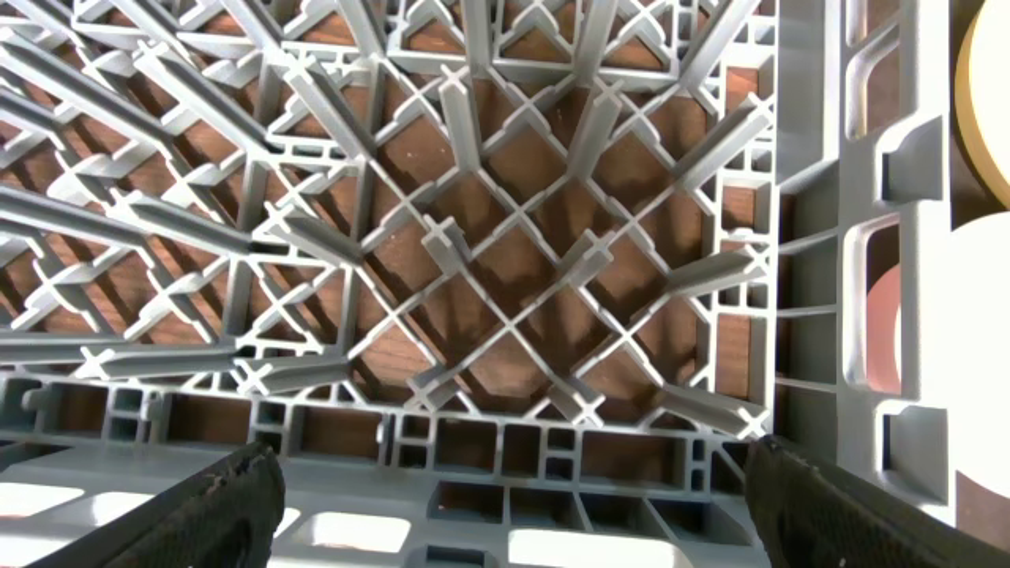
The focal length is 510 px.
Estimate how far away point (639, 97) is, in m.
0.267
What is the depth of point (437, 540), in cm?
17.4
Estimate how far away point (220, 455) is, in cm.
23.3
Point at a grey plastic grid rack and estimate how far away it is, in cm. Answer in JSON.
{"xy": [475, 472], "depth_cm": 24.2}
